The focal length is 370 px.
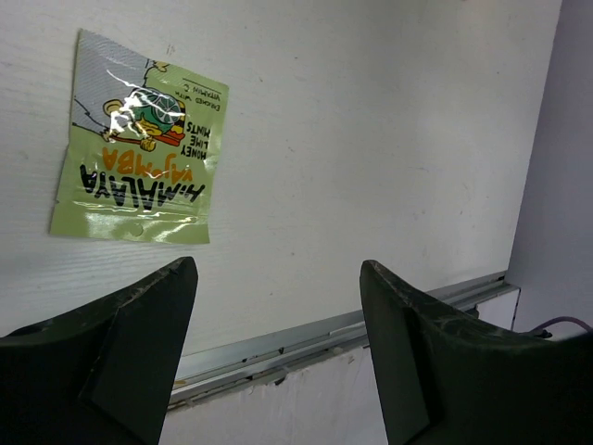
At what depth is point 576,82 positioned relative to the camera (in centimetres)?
61.6

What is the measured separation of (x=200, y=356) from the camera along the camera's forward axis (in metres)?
0.274

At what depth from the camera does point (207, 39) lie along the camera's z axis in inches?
8.95

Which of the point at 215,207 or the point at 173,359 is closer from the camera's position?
the point at 173,359

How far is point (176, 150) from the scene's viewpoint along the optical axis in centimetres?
22.1

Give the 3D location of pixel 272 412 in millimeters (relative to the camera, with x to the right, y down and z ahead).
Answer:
(-15, 168, 327)

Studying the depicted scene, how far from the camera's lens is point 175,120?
21.8 centimetres

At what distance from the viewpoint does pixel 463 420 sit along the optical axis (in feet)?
0.212

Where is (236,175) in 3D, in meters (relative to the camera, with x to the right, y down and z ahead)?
(-0.038, -0.036, 0.260)

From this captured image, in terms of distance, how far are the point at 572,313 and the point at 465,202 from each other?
0.361 meters

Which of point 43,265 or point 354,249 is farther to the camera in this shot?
point 354,249

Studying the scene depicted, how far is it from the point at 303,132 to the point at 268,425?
26.0cm

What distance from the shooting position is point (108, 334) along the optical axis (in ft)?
0.262

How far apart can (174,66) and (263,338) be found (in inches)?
8.60

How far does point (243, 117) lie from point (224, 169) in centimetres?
3.9

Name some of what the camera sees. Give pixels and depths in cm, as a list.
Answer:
- green pack (140, 158): 20.9 cm

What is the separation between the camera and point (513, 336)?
7.1 centimetres

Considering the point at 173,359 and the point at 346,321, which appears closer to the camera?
the point at 173,359
